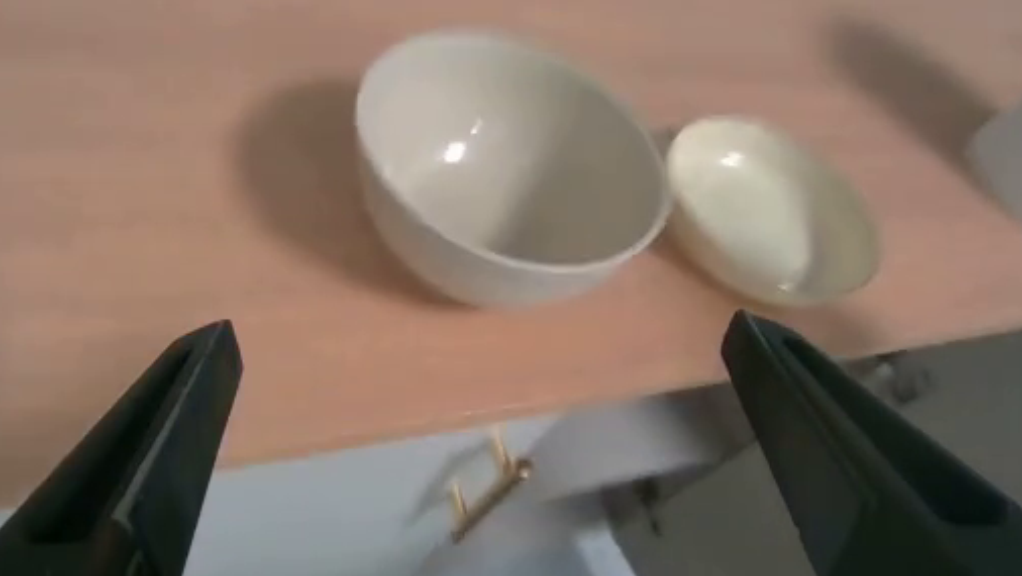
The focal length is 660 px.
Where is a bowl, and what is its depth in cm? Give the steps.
Pixel: (772, 225)
Edge pixels: (669, 149), (861, 284)
Size in the image = √((861 - 669)² + (284 - 149)²) = 235 px
Physical size ≈ 13.6 cm
Distance = focal length · physical size / size in the image = 660 · 13.6 / 235 = 38.2 cm
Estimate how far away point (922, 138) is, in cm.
49.5
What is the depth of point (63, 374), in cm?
25.1
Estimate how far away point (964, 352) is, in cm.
53.1
